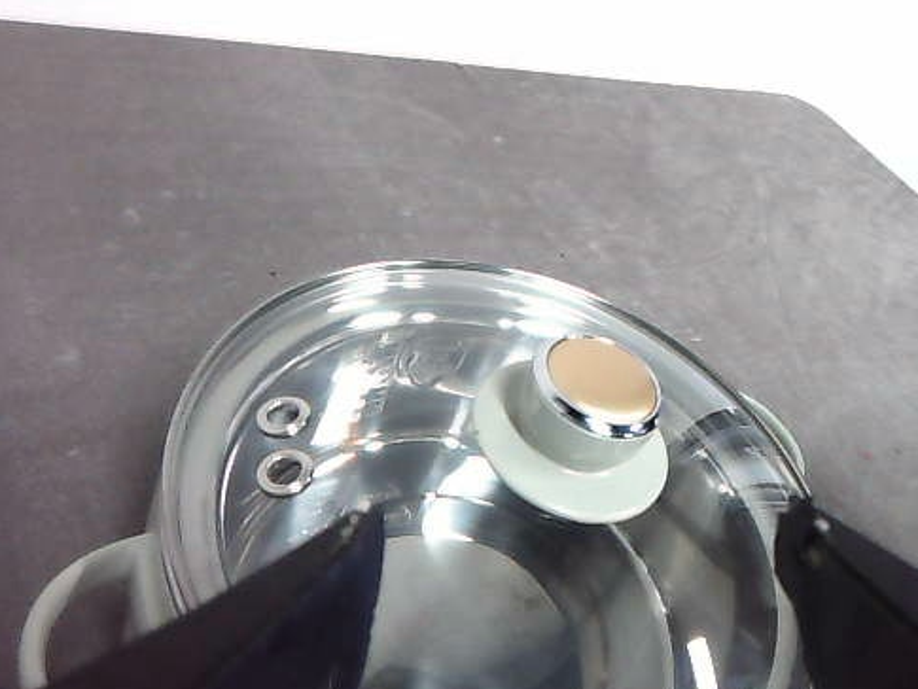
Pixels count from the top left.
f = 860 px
(1) Hey, if I nudge the gripper 10 inches forward, are the fingertips going to end up short of the knob? Answer yes or no.
Solution: No.
(2) are your jaws right of the lid? Answer yes or no.
Solution: Yes.
(3) To get the lid over to the knob, would it have to move closer to the camera or farther from the camera?
Solution: closer
(4) Relative to the photo, should the knob be pushed down or up so it arrives at the lid?
Solution: down
